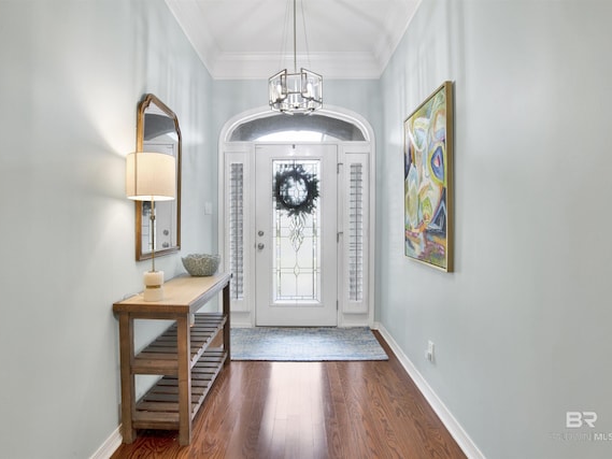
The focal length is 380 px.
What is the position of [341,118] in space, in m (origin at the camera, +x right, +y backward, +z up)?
(0.38, -4.08, 1.19)

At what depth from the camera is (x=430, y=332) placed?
2462mm

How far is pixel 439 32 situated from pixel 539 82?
3.70 feet

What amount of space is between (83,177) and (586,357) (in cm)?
198

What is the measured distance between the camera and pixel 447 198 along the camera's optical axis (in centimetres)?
210

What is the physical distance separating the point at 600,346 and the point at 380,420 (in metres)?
1.42

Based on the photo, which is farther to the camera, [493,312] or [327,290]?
[327,290]

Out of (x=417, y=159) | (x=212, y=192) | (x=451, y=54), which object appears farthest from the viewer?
(x=212, y=192)

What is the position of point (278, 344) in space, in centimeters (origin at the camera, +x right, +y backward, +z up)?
(-26, -350, -107)

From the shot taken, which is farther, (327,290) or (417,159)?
(327,290)

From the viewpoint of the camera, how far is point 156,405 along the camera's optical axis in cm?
204

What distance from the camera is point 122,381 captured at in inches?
76.3

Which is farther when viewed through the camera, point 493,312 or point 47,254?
point 493,312

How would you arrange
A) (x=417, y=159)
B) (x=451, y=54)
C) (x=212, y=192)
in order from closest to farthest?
(x=451, y=54) → (x=417, y=159) → (x=212, y=192)

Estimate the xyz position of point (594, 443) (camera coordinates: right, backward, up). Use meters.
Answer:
(0.84, -1.13, -0.62)

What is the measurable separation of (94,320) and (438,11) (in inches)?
100

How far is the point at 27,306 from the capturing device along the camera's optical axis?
131 cm

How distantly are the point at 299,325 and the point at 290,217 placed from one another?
3.82ft

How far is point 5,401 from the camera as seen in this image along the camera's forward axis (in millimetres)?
1215

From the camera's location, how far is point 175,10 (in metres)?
2.78

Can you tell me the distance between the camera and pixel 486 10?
67.8 inches

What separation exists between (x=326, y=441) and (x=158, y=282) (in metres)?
1.22

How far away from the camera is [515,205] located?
1509 millimetres
